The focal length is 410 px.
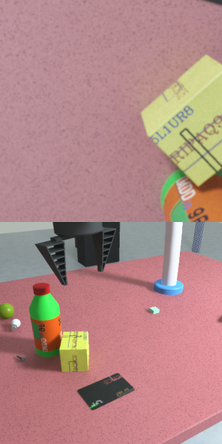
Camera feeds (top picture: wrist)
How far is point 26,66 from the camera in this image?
29.3cm

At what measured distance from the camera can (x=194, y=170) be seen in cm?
26.2

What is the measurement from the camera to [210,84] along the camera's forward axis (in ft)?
0.807

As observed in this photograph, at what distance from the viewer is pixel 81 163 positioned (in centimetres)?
31.5

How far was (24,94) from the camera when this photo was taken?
299 mm

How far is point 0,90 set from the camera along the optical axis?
29.8 centimetres

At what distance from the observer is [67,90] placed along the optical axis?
11.76 inches

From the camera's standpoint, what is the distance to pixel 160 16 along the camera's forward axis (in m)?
0.285
